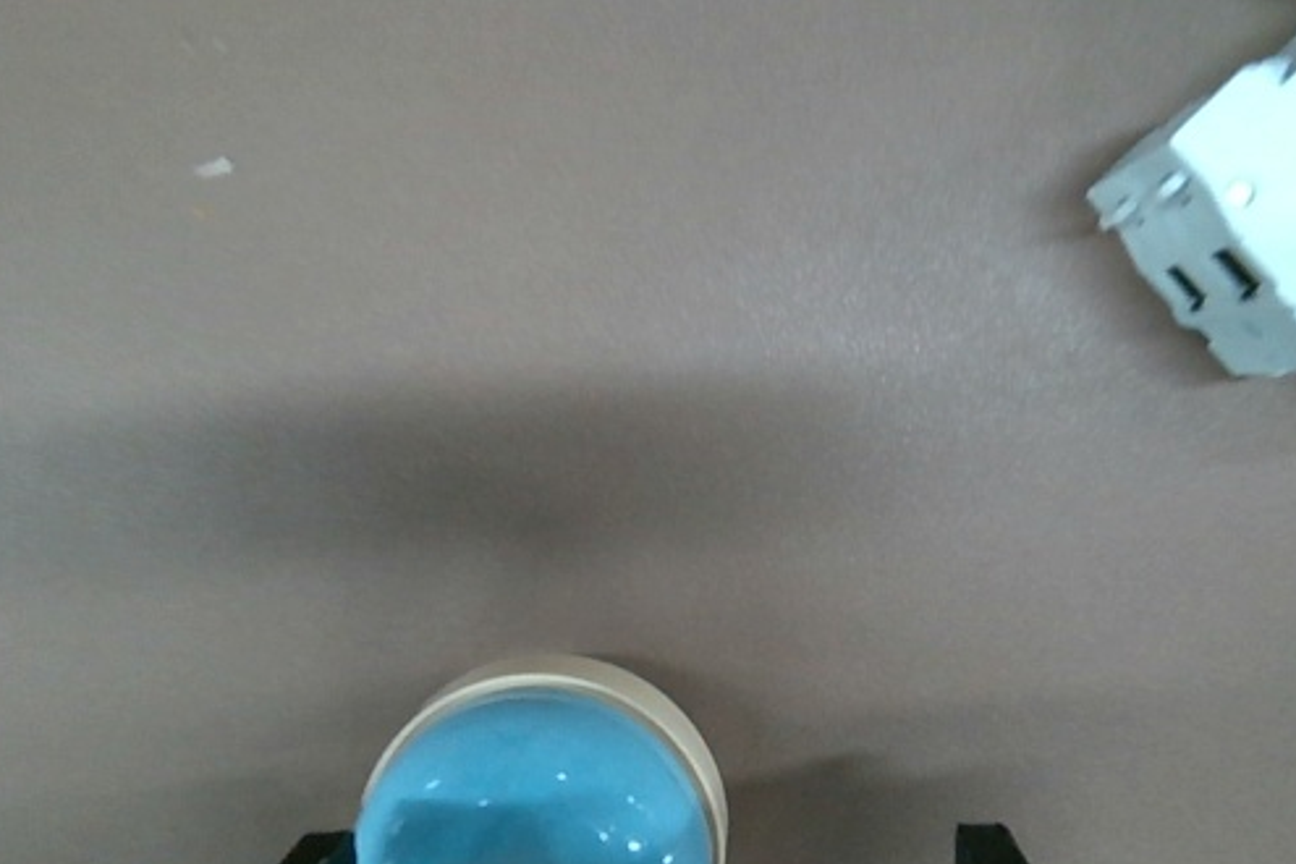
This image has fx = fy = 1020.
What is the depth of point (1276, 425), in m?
0.177
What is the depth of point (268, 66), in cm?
17.4
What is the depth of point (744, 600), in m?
0.180
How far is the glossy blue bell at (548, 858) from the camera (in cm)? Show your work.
Physical size ≈ 5.5 cm
Edge pixels: (360, 858), (721, 858)
Apparent size = 721 − 360 = 361 px
Distance from the camera = focal length × physical size / apparent size = 1020 × 5.5 / 361 = 15.5 cm
